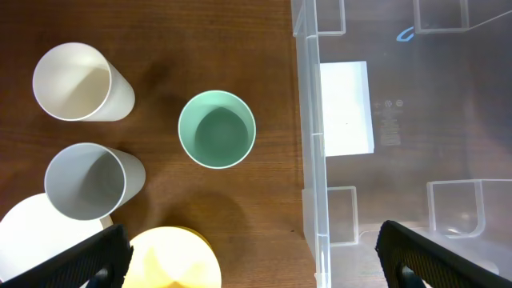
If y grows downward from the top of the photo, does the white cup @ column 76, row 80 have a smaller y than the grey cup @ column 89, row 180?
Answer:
yes
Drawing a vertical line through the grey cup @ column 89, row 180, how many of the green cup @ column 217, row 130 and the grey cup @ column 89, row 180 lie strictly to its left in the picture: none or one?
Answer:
none
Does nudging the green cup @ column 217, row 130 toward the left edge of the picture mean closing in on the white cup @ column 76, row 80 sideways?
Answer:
yes
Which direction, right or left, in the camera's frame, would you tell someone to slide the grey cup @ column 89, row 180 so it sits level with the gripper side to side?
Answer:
right
